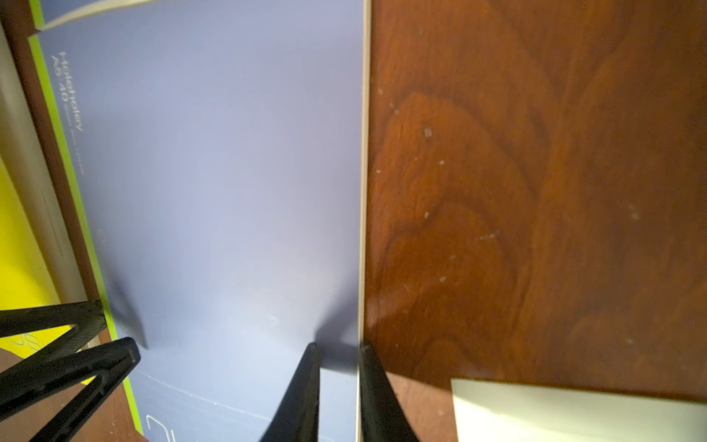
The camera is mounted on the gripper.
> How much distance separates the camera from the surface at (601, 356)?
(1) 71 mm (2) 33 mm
(1) 71 mm
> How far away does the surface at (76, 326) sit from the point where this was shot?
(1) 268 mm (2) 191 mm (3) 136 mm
(3) 136 mm
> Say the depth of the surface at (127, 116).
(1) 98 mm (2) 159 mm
(1) 98 mm
